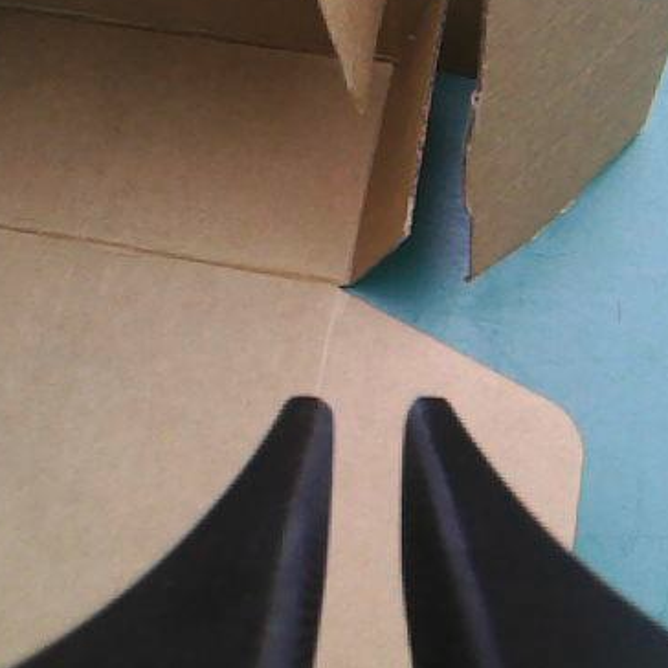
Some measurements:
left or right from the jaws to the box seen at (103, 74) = Left.
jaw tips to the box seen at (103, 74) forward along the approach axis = 28.2 centimeters.
